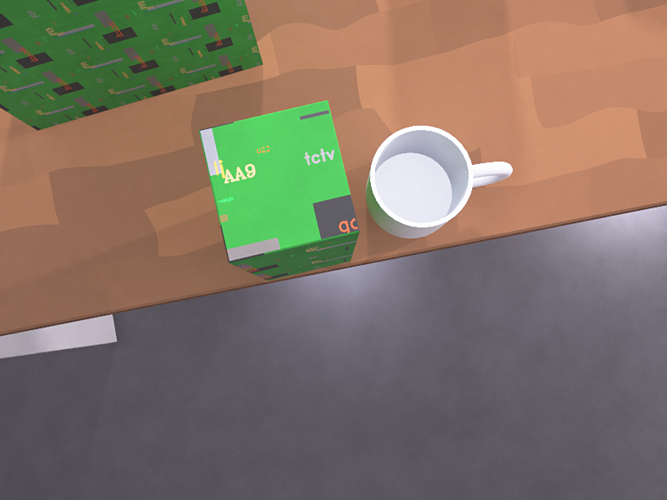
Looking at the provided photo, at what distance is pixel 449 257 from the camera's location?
134.6 centimetres

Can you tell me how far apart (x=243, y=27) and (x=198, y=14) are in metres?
0.046

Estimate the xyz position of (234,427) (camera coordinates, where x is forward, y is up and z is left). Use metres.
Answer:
(1.318, -0.337, 0.188)

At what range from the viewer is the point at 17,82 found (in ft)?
1.575

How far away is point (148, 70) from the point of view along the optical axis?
526 mm

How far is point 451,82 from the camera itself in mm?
581

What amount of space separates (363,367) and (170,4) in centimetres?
98.0

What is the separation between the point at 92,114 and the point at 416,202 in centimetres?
27.9

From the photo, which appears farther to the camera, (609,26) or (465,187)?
(609,26)

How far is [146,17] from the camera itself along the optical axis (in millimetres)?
446

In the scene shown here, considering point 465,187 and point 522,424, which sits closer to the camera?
point 465,187

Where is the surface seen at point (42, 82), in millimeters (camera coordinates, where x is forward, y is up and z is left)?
(491, 119, 207)

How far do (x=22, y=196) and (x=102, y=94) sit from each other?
11.3 centimetres

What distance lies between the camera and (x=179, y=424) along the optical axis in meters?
1.319

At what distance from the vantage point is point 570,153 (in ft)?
1.888

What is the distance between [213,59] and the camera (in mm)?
541

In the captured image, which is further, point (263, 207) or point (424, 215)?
point (424, 215)
